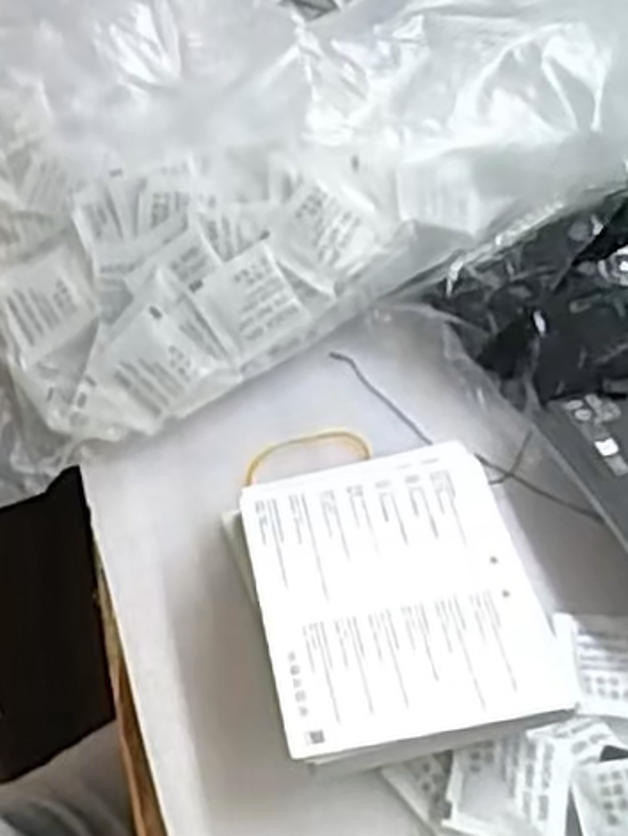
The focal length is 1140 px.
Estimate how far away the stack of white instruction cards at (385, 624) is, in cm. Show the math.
Opposite edges: (367, 458), (436, 752)
True span ≈ 11.0 cm
Span in the image = √((436 − 367)² + (752 − 458)²) = 302 px
Depth = focal length × true span / span in the image = 1140 × 11.0 / 302 = 41.5 cm
